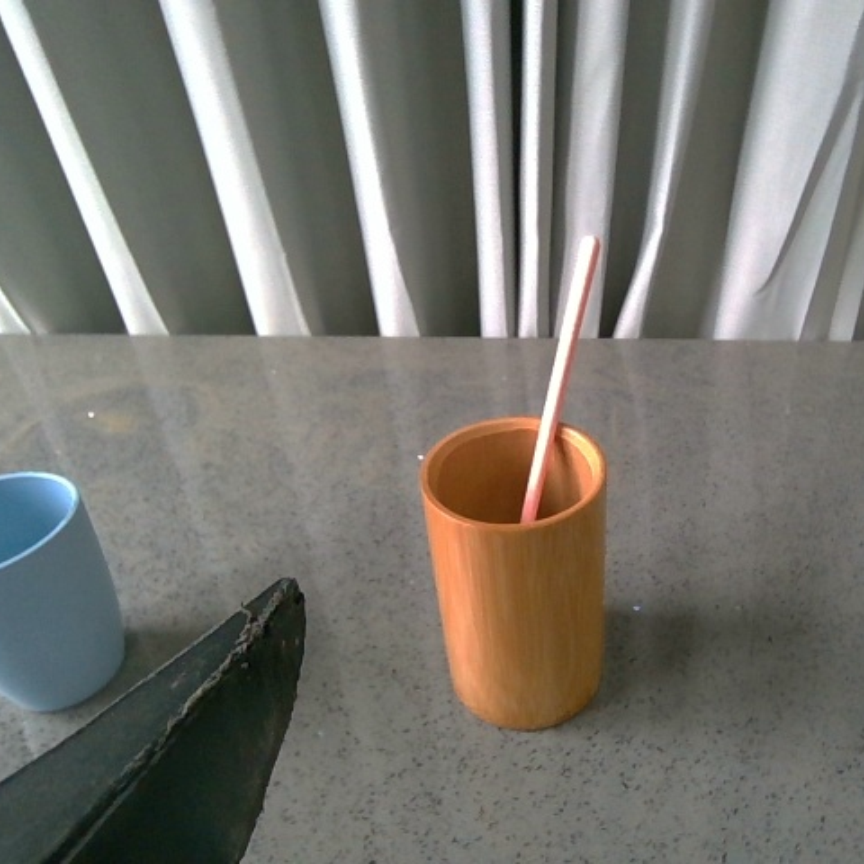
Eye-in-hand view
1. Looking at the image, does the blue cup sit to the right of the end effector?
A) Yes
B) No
B)
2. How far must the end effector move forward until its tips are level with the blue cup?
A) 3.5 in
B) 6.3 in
B)
